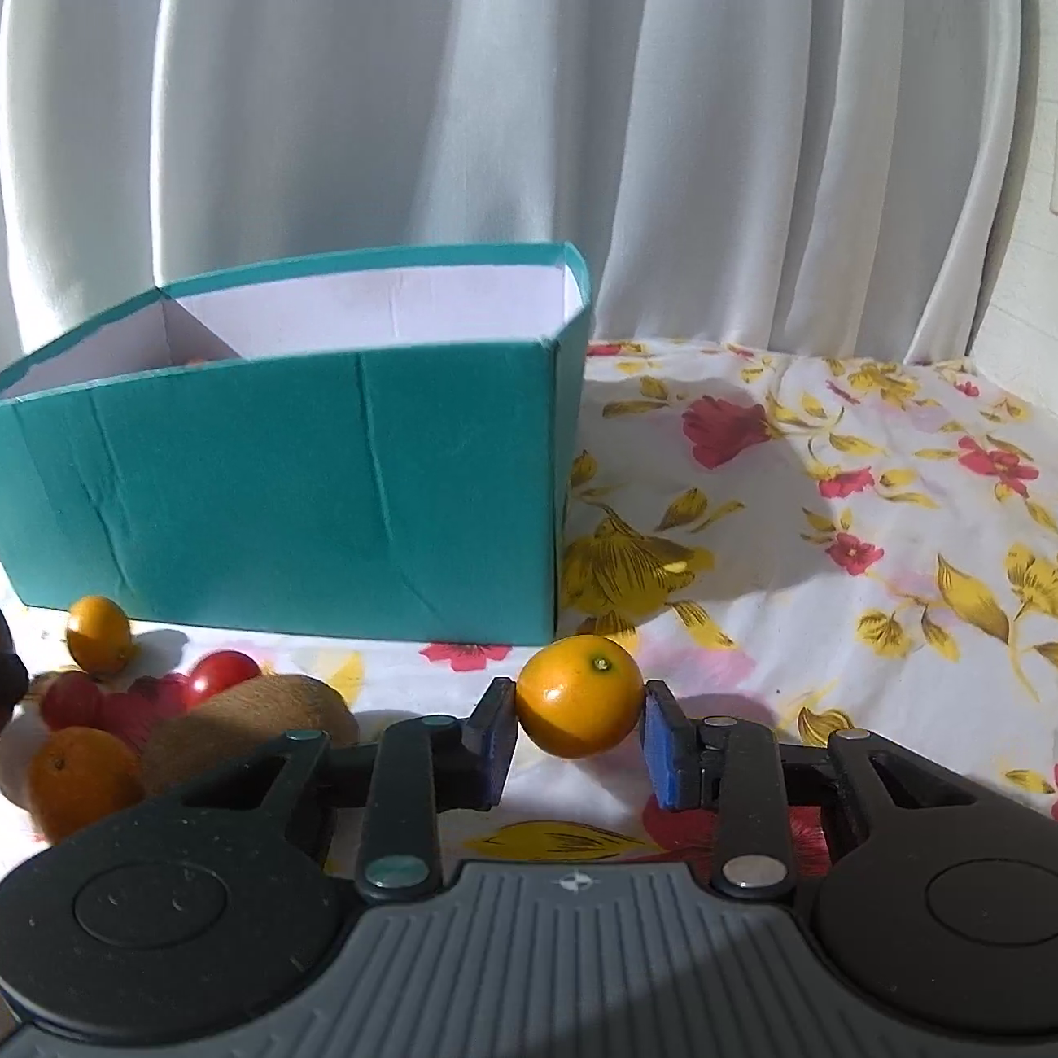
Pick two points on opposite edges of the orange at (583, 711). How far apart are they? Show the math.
Physical size ~ 2.6 cm
Endpoints: (564, 639), (595, 753)
Size in pixels = sqrt((595 - 564)**2 + (753 - 639)**2) = 118 px
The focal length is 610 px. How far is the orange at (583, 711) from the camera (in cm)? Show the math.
Depth = focal length * physical size / size in pixels = 610 * 2.6 / 118 = 13.4 cm
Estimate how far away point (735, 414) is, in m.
0.378
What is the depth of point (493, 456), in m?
0.171
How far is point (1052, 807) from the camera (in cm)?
15.0
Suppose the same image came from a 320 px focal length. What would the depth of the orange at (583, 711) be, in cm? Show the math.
Depth = focal length * physical size / size in pixels = 320 * 2.6 / 118 = 7.1 cm
